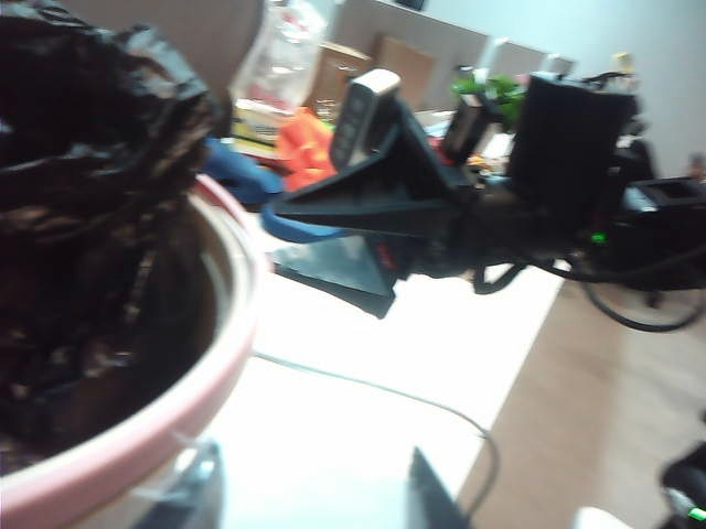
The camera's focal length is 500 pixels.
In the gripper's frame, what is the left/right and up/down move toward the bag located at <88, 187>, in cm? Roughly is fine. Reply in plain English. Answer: The alignment correction needed for the bag located at <88, 187> in gripper coordinates is 7 cm left and 3 cm up.
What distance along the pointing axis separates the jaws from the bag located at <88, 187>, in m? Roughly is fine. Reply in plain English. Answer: Depth-wise, along the approach, the bag located at <88, 187> lies in front of the fingers by 0.07 m.
